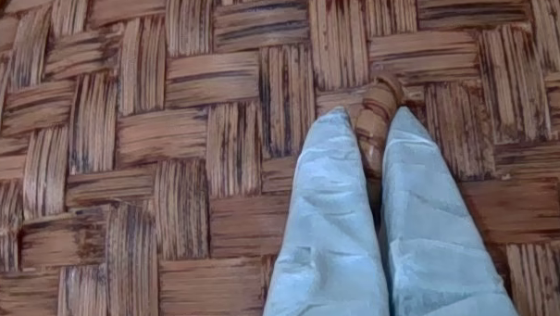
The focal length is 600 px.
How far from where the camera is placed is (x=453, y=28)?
0.517 ft

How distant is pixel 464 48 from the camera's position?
0.509 feet

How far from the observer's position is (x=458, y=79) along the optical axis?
152 mm

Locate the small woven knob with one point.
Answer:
(377,111)

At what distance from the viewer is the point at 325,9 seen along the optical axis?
16.2 cm

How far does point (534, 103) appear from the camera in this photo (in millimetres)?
148

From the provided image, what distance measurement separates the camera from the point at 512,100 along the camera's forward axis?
0.486ft
